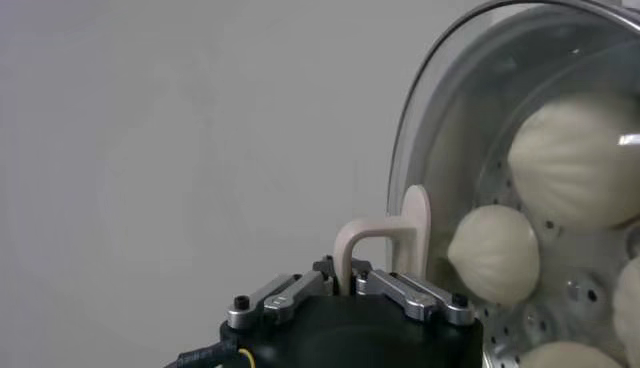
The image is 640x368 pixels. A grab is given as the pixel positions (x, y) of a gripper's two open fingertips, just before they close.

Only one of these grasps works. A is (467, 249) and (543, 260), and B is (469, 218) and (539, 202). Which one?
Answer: A

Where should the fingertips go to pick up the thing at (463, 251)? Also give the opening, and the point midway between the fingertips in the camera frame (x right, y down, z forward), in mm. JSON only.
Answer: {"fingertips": [[498, 308], [499, 201]], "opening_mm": 86, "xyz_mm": [140, 54, 259]}

